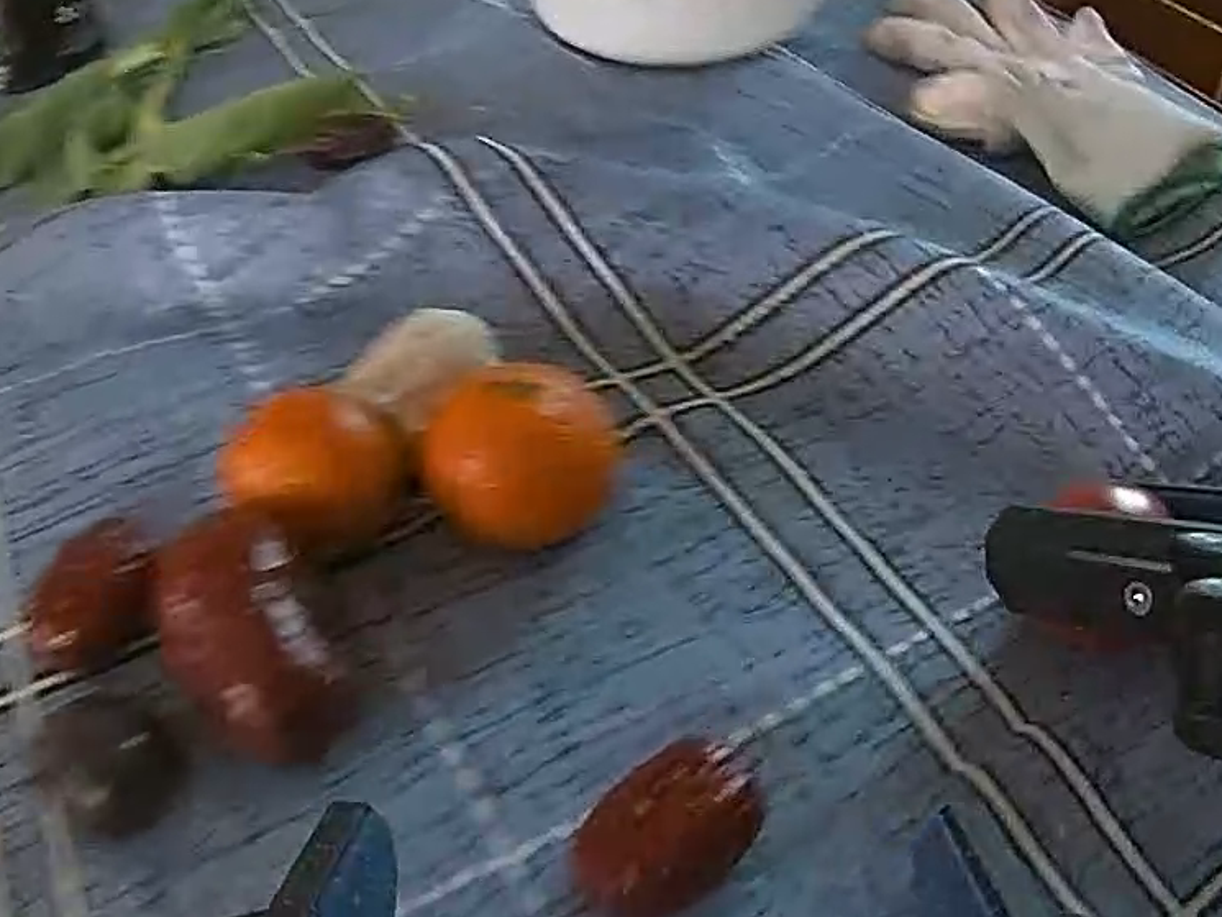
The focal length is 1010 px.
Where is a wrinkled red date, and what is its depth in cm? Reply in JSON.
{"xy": [668, 825], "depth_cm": 13.6}
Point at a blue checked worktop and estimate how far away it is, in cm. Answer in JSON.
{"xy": [829, 305], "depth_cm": 21.9}
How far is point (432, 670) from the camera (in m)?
0.168
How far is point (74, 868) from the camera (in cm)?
13.9
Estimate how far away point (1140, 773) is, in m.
0.155
